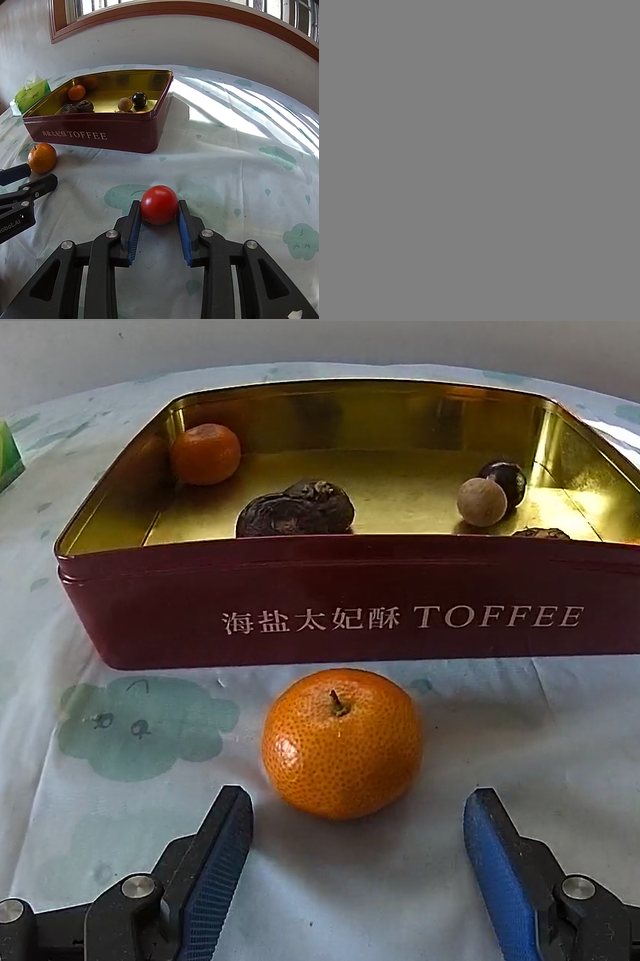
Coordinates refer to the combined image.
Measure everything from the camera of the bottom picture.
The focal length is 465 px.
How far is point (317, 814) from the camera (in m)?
0.114
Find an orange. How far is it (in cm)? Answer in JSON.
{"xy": [343, 742], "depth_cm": 10.7}
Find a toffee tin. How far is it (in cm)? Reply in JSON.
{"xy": [385, 610], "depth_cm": 14.4}
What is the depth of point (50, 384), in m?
0.526
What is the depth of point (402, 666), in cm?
16.1
